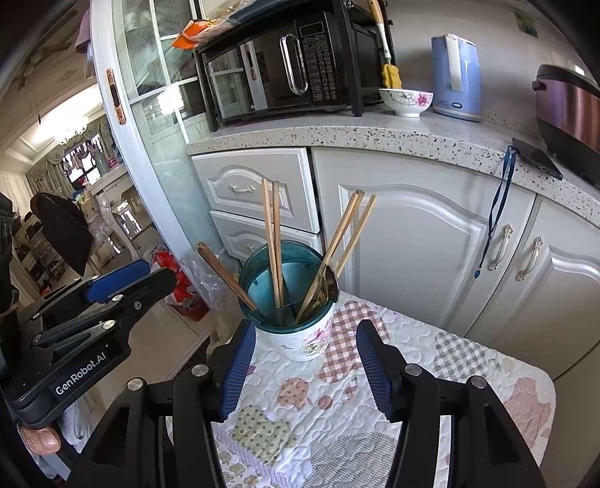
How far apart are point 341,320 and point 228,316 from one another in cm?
45.0

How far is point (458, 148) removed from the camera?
249mm

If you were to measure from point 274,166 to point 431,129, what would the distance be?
34.0 centimetres

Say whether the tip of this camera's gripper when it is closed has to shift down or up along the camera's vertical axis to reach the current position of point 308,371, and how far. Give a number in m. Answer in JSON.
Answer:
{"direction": "down", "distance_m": 0.119}

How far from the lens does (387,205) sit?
1.380ft

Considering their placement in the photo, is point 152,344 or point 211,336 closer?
point 211,336

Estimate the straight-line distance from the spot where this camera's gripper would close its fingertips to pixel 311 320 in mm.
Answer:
121

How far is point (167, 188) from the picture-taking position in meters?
0.668

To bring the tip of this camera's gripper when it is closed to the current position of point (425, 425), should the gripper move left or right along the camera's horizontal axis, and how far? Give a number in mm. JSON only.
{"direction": "right", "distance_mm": 35}

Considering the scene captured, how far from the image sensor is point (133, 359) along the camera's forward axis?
0.944 meters

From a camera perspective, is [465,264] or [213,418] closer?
[213,418]

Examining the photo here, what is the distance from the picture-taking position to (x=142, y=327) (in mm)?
1104

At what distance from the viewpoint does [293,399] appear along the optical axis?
288mm

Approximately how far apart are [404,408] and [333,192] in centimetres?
46.6

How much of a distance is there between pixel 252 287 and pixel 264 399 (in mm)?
165

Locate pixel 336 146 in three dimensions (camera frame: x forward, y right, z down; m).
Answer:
(0.375, 0.062, -0.217)

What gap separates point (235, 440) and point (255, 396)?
7.7cm

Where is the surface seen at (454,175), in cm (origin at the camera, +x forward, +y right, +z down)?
(29.5, 24.7, -14.8)

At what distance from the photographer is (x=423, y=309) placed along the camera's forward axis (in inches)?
21.28

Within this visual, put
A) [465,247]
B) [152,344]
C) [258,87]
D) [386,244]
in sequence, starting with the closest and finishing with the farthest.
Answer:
[465,247]
[386,244]
[258,87]
[152,344]

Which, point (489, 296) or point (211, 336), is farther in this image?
point (211, 336)

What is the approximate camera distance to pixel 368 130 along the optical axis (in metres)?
0.320

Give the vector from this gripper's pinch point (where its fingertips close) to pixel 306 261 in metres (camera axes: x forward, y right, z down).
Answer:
(0.189, 0.004, -0.043)

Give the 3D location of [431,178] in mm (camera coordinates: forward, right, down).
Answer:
(326, 216, -149)

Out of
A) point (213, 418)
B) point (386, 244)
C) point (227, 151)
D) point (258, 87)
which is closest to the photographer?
point (213, 418)

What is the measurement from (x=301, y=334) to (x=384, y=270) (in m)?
0.354

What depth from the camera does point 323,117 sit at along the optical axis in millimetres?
438
